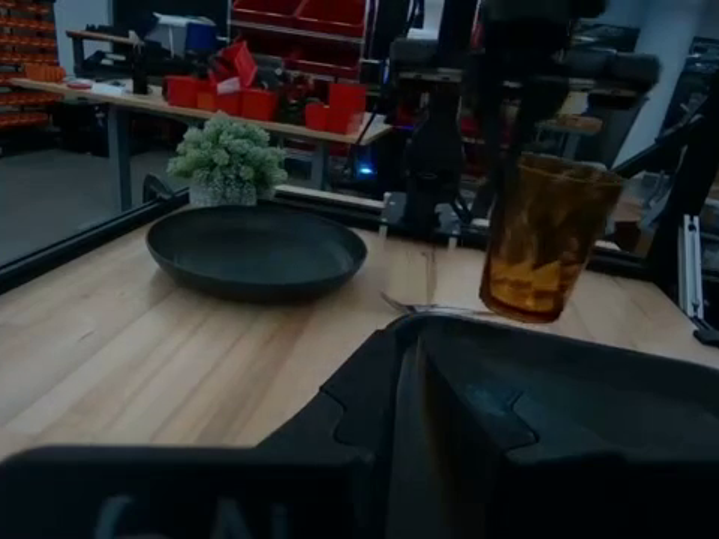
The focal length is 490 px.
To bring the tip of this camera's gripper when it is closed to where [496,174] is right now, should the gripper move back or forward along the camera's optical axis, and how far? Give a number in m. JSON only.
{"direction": "forward", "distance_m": 0.242}

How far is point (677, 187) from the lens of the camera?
0.654m

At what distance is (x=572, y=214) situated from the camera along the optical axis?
0.332 m

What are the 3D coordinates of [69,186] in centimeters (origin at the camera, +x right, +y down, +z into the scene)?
(-192.9, -55.4, 324.8)

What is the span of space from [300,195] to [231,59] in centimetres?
164.2

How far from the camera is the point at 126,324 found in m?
0.426

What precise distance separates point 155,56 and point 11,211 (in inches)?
46.77

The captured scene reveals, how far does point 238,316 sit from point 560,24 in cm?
35.4

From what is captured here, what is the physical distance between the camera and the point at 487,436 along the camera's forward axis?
0.064m

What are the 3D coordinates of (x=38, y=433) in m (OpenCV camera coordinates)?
(-0.202, 0.103, 0.305)

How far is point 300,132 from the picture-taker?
2041mm

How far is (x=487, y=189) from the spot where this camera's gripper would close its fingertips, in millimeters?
278

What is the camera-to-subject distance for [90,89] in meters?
2.345

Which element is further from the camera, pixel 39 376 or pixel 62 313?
pixel 62 313

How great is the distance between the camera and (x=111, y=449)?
0.119 ft

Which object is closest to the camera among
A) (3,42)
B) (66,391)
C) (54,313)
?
(66,391)

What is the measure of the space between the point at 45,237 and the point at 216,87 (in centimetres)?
123.9

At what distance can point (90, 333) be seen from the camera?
0.408 metres

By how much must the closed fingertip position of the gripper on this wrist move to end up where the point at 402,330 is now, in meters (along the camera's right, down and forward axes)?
(0.028, 0.036, 0.340)

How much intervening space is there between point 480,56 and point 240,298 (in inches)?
12.14

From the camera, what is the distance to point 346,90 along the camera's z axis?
6.784ft

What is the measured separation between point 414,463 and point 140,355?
23.0cm

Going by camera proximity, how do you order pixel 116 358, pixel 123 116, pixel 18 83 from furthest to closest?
pixel 123 116 → pixel 18 83 → pixel 116 358

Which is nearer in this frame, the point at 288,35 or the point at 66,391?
the point at 66,391

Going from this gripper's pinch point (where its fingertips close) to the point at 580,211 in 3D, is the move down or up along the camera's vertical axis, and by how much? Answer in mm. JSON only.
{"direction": "up", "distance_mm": 60}

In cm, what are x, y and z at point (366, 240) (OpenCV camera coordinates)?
(1.0, -4.2, 70.4)

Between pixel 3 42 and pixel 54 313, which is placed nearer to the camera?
pixel 54 313
